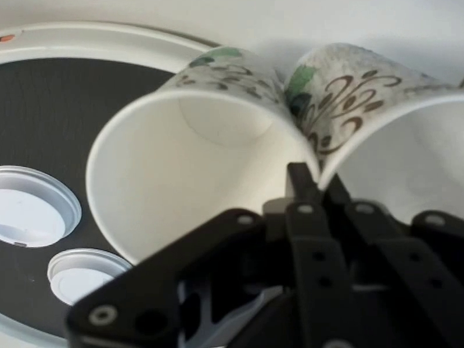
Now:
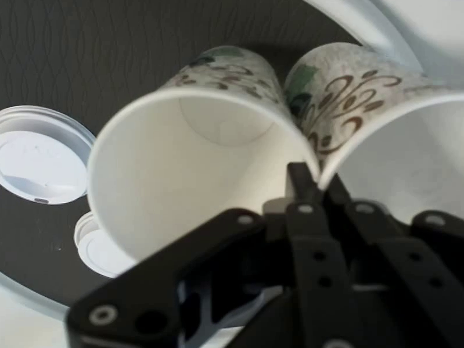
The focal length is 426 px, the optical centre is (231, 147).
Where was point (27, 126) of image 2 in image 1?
[11, 185]
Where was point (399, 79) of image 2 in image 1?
moved
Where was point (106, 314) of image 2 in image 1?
on the gripper
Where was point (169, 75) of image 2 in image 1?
hidden
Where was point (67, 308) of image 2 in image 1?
[36, 332]
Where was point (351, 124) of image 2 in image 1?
moved
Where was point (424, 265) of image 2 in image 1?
on the gripper
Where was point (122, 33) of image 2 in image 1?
[101, 116]
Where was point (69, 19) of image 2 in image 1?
[56, 103]
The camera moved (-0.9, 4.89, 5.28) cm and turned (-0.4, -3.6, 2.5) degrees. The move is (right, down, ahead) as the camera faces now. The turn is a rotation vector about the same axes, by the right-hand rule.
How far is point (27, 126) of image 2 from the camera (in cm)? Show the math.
Match in image 1: (11, 185)
Lens distortion: small
Corrected for the turn = (11, 185) rotated by (0.4, 3.6, -2.5) degrees = (46, 190)
Parallax in y = 190 - 126 = 64 px
Pixels from centre = 190 - 147 = 43 px
Depth = (focal length · move down - pixels from centre · move ahead) / parallax = (426 · 4.89 - 43 · 5.28) / 64 = (2083.14 - 227.04) / 64 = 1856.1 / 64 = 29.0 cm
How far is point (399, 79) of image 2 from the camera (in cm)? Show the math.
Match in image 1: it moved, so can't triangulate
Depth ≈ 16.6 cm
